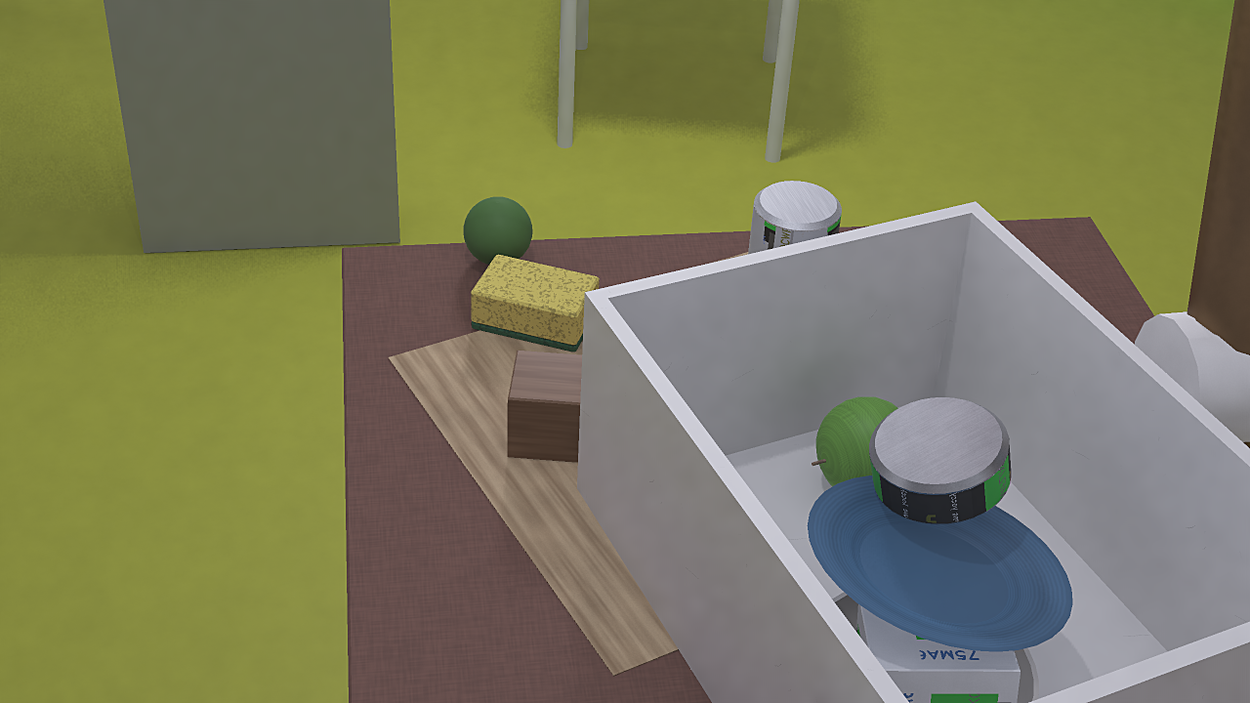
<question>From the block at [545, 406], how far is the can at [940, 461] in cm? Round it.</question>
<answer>29 cm</answer>
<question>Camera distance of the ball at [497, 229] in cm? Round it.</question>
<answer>133 cm</answer>
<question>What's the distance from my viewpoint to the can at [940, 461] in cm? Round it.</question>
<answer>100 cm</answer>
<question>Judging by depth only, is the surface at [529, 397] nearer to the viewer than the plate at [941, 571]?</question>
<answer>No</answer>
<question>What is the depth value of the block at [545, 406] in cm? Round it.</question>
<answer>115 cm</answer>
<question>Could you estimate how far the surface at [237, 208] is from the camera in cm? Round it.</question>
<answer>267 cm</answer>
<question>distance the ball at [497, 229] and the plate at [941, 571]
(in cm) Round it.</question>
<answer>50 cm</answer>
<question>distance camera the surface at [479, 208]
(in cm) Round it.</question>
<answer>135 cm</answer>
